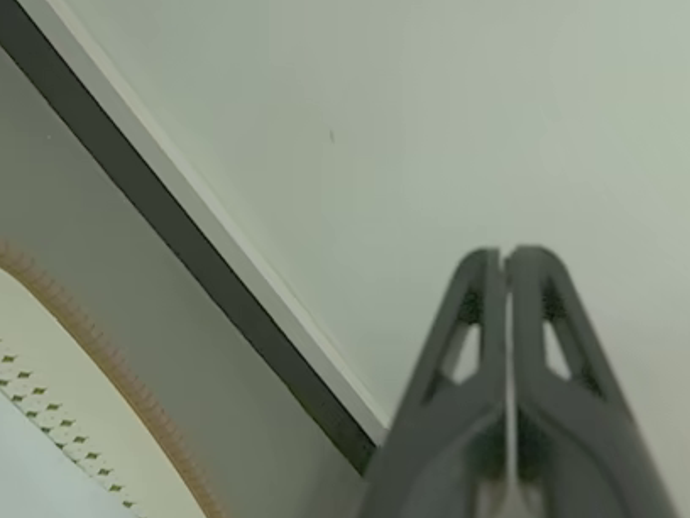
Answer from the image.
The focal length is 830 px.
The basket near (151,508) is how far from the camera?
53.3 cm

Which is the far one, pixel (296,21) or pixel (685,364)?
pixel (685,364)

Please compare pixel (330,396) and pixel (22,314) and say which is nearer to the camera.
pixel (22,314)

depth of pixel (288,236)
73.9 cm

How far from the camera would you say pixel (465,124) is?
62.2 cm

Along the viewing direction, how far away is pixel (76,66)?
66.3 cm

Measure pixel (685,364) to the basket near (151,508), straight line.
46.2 cm

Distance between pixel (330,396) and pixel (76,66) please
38.8 cm

